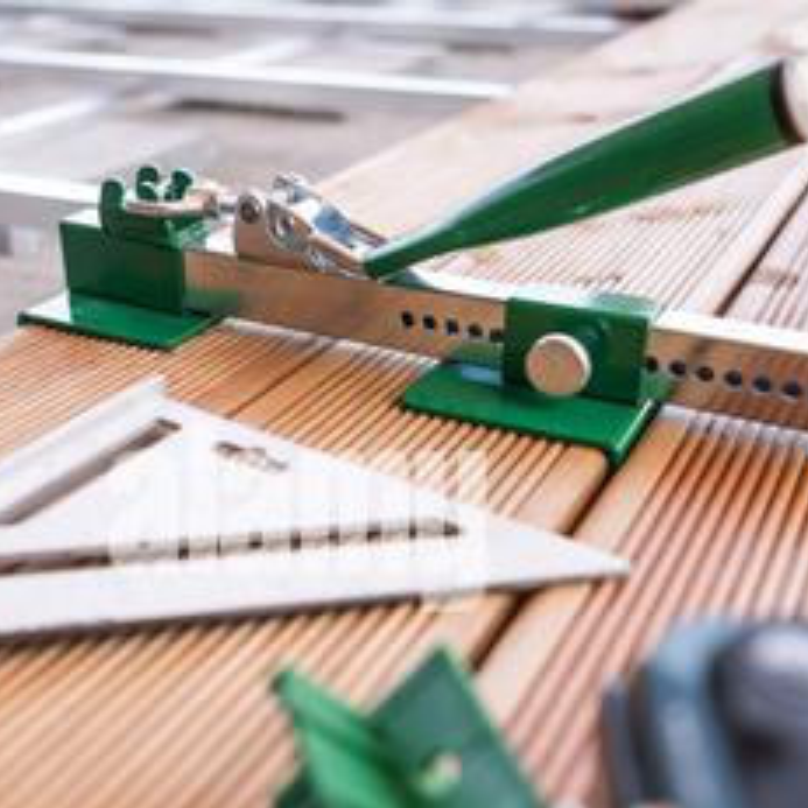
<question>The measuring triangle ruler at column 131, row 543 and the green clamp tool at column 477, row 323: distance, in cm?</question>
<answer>16.5 cm</answer>
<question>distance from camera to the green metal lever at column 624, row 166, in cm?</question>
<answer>50.8 cm</answer>
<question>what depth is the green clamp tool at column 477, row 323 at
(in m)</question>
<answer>0.572 m</answer>
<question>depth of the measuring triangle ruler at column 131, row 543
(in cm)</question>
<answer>47.7 cm</answer>
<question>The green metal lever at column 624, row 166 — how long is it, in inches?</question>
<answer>5.6 in</answer>
